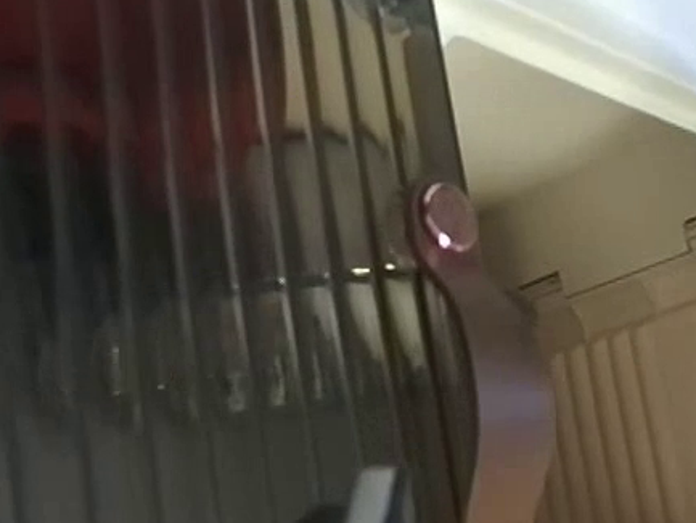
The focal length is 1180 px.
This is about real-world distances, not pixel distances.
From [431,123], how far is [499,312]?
51mm

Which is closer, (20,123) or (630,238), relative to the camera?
(20,123)

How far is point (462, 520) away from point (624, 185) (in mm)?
283

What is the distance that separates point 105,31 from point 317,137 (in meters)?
0.048

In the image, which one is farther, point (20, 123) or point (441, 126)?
point (441, 126)

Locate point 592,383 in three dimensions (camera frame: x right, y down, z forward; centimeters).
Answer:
(10.5, 5.2, 49.7)

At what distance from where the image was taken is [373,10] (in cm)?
27.6

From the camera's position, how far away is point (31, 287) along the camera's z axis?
19.9cm

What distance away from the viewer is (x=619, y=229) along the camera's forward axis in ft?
1.598

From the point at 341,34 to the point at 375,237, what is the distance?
0.047m

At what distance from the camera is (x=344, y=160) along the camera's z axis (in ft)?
0.843

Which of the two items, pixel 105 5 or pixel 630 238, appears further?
pixel 630 238

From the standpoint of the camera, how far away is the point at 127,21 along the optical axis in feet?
0.761

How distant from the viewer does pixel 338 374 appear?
9.25 inches

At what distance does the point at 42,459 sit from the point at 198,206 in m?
0.061

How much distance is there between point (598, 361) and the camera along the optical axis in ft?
1.628

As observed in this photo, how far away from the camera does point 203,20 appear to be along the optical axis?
24.4 cm

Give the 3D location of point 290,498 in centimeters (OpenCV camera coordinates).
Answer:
(-1.0, 4.3, 21.5)

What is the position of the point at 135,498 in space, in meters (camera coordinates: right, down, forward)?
(-0.034, 0.039, 0.195)

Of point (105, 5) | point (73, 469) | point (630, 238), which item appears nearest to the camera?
point (73, 469)

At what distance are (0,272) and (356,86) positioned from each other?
98mm

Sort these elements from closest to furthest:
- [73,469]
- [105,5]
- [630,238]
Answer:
[73,469], [105,5], [630,238]

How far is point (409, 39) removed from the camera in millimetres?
278
